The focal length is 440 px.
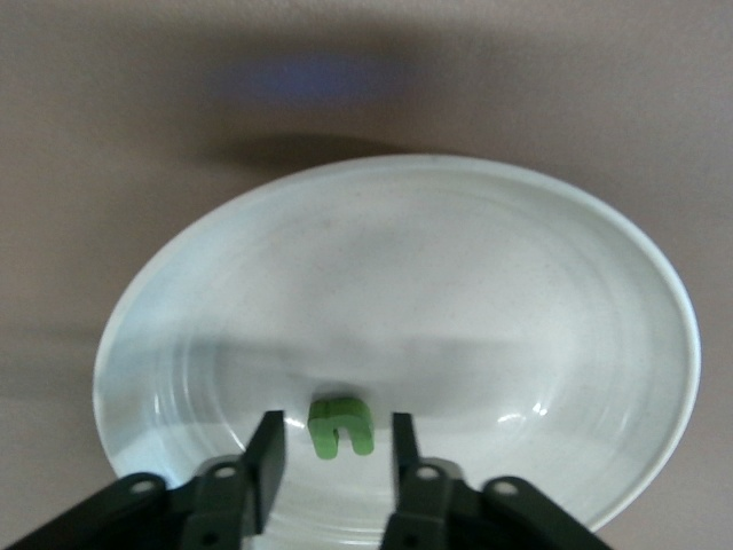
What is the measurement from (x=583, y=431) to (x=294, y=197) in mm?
148

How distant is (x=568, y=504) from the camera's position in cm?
18.7

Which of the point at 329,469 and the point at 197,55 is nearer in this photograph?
the point at 197,55

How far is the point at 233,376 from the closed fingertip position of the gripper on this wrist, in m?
0.046

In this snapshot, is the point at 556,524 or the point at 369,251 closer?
the point at 556,524

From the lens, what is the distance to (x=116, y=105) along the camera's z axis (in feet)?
0.400

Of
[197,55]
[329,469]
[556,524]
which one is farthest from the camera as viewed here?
[329,469]

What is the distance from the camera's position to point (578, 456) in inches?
7.17

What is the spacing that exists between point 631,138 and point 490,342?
80 millimetres

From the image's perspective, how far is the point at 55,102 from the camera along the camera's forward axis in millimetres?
121

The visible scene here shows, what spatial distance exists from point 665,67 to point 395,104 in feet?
0.248

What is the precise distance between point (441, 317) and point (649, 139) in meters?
0.085

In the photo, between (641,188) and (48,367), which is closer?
(641,188)

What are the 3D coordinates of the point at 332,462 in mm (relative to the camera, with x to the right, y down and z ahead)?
(-16, 80, 190)

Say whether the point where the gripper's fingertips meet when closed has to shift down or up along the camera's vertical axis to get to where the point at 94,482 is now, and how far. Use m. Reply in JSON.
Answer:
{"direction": "down", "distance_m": 0.032}

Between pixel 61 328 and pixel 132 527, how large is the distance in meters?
0.089

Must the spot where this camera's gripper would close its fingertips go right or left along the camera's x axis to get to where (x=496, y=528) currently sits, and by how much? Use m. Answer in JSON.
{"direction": "right", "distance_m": 0.040}

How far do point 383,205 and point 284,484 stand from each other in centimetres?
13.3

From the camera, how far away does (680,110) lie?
0.419ft

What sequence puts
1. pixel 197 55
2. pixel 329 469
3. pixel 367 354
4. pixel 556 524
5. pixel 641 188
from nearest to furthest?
pixel 556 524
pixel 197 55
pixel 641 188
pixel 367 354
pixel 329 469

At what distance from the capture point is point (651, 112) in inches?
5.03

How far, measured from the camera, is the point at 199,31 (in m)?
0.114

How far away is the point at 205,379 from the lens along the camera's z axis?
164 millimetres

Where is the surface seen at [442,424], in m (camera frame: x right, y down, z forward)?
(0.030, 0.061, 0.182)

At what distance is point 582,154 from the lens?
133 mm

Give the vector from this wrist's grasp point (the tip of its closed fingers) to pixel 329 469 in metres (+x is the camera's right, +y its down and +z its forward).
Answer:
(-0.007, 0.024, 0.028)

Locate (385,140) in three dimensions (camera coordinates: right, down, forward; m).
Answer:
(0.005, -0.040, 0.130)
